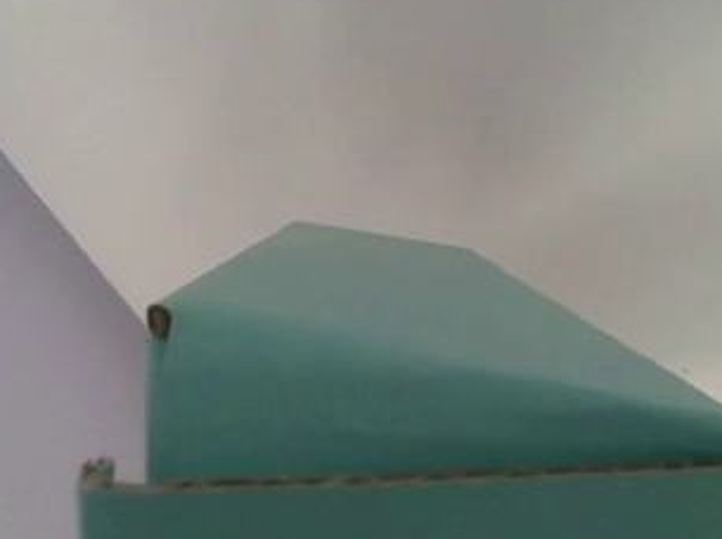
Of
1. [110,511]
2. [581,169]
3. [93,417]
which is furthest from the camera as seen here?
[93,417]

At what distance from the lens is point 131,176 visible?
0.54 m

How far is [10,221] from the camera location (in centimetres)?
74.9

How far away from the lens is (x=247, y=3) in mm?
329

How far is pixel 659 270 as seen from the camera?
0.25m

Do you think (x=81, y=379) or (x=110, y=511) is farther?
(x=81, y=379)

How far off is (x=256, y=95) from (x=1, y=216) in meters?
0.45

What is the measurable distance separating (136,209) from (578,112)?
383 mm

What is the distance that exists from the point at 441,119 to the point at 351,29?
0.04 m

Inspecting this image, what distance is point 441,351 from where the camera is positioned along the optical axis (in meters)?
0.06

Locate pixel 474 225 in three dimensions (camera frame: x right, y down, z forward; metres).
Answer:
(0.038, -0.014, 0.306)

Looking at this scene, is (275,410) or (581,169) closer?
(275,410)

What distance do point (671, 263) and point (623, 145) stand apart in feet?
0.12

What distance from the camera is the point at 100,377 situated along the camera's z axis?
0.75 m

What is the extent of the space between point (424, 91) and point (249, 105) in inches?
4.42

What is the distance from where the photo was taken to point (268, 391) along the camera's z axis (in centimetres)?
5.7

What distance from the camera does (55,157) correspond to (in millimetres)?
631

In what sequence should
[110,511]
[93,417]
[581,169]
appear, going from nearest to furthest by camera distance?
[110,511] < [581,169] < [93,417]

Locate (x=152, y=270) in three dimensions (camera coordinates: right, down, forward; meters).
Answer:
(-0.138, 0.002, 0.631)

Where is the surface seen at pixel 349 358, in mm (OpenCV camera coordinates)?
(-1, 6, 58)

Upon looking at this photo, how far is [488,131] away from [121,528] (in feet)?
0.75

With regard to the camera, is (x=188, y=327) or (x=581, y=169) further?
(x=581, y=169)

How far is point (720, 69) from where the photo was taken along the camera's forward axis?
0.20m
